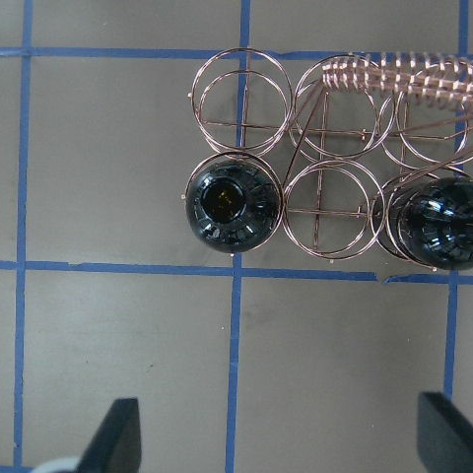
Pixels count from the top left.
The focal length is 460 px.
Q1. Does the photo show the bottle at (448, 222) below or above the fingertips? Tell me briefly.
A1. The bottle at (448, 222) appears above the fingertips in the photo.

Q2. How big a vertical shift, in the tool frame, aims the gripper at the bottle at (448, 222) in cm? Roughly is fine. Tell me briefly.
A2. About 5 cm up.

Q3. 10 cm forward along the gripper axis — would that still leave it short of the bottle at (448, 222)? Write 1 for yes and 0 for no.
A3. 1

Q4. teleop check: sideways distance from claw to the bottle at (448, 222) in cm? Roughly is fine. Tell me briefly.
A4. Should be 13 cm to the right.

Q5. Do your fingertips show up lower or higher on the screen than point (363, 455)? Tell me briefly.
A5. The fingertips are higher in the shot.

